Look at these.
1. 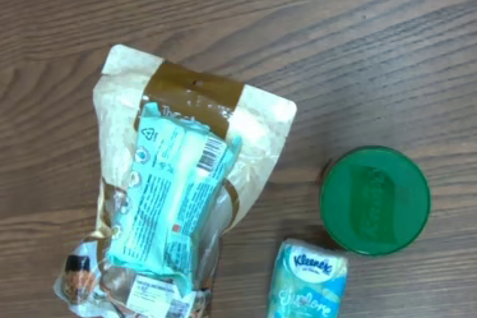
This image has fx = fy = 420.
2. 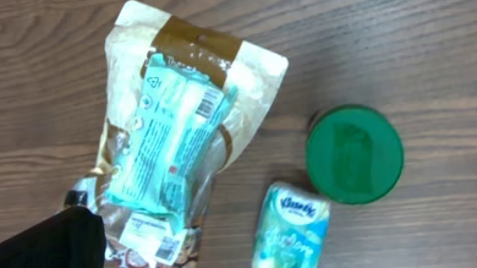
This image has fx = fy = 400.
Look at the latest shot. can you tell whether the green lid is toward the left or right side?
right
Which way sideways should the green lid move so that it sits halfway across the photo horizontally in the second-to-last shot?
left
